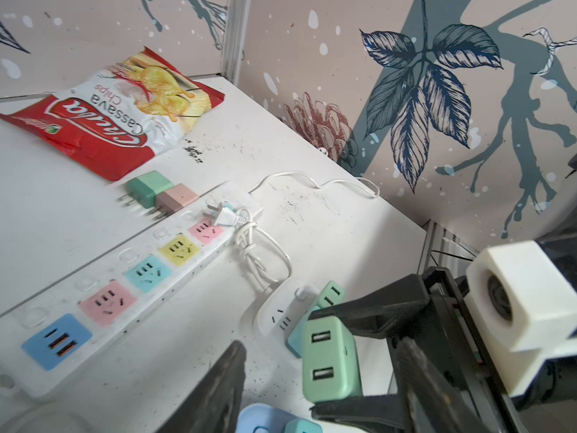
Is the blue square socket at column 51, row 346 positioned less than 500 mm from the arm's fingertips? Yep.
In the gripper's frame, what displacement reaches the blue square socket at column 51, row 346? 234 mm left, 107 mm down, 82 mm forward.
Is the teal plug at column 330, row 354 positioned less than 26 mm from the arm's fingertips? Nope.
